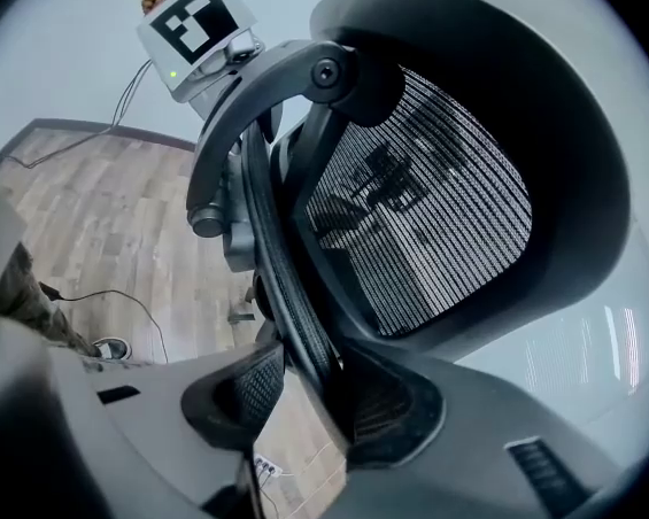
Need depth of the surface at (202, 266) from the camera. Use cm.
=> 84.3 cm
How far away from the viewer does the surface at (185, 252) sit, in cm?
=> 80.6 cm
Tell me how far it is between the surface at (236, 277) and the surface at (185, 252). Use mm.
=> 331 mm
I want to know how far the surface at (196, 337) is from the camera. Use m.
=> 0.666 m
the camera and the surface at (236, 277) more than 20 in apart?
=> yes
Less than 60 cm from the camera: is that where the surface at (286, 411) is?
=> no
